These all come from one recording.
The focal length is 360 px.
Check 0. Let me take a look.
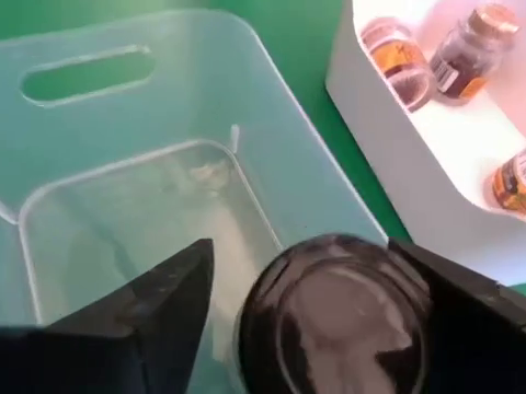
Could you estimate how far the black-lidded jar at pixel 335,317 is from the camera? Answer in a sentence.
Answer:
The black-lidded jar at pixel 335,317 is at a depth of 2.8 inches.
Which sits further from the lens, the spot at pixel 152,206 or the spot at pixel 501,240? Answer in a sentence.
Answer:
Ranking the spot at pixel 501,240 and the spot at pixel 152,206 by depth, the farther comes out as the spot at pixel 152,206.
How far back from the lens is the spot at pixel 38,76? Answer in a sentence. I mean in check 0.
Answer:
Measured from the camera, the spot at pixel 38,76 is 9.4 inches away.
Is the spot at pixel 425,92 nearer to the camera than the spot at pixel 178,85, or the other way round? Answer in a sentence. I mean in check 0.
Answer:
Between the spot at pixel 178,85 and the spot at pixel 425,92, the one closer to the camera is the spot at pixel 178,85.
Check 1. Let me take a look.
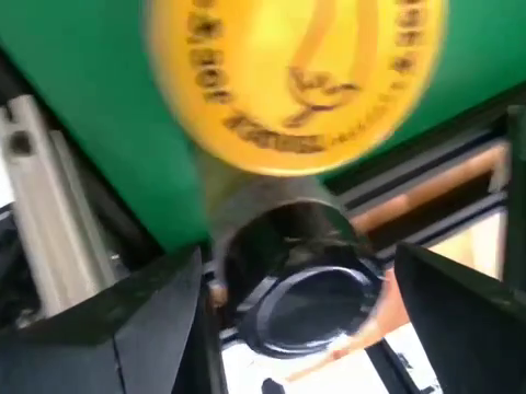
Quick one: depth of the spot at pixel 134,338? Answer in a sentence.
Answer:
The spot at pixel 134,338 appears at a camera distance of 2.5 inches.
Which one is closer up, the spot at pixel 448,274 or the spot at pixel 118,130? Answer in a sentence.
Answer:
In this photo, of the spot at pixel 448,274 and the spot at pixel 118,130, the one closer to the camera is the spot at pixel 448,274.
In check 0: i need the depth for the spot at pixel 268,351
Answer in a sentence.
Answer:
The distance from the camera to the spot at pixel 268,351 is 2.7 inches.
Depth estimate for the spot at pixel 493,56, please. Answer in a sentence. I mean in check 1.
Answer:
The distance from the camera to the spot at pixel 493,56 is 7.4 inches.
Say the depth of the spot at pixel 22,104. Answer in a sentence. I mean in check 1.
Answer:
The distance from the camera to the spot at pixel 22,104 is 5.7 inches.
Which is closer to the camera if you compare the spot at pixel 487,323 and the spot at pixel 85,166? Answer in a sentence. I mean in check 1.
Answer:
Of the spot at pixel 85,166 and the spot at pixel 487,323, the one nearer the lens is the spot at pixel 487,323.
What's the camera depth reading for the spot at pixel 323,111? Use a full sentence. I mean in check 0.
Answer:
The distance between the camera and the spot at pixel 323,111 comes out to 9.7 inches.
